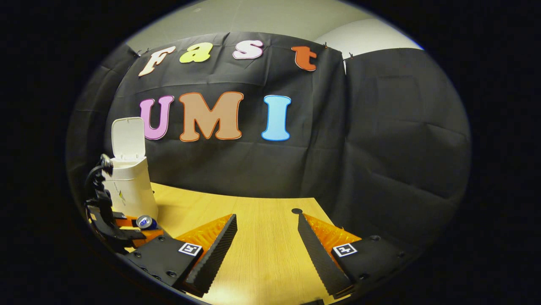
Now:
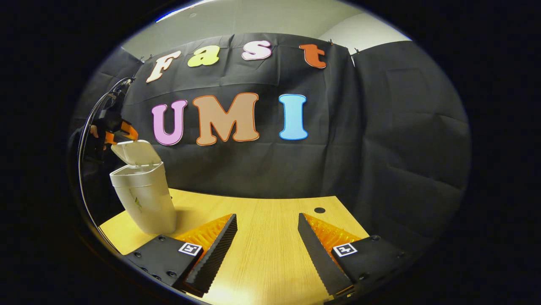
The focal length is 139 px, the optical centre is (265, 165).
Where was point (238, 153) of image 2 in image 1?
[219, 150]
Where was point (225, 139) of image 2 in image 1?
[207, 136]
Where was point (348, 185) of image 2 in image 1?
[327, 188]
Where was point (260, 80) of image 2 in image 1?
[247, 80]
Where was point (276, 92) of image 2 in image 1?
[262, 92]
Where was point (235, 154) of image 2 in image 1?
[216, 152]
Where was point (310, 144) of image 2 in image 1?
[291, 146]
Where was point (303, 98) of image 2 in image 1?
[288, 100]
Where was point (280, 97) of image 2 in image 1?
[266, 98]
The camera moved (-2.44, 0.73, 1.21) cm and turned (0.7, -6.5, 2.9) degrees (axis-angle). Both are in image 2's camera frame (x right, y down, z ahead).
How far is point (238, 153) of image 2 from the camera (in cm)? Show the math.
In image 1: (219, 150)
Lens distortion: small
Corrected for the turn = (219, 150) rotated by (-0.7, 6.5, -2.9) degrees = (235, 154)
Parallax in x = 235 − 238 = -3 px, too small to triangulate
Estimated depth ≈ 74.0 cm
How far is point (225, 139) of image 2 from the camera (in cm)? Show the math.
In image 1: (207, 136)
Lens distortion: too large to triangulate
Estimated depth ≈ 72.0 cm
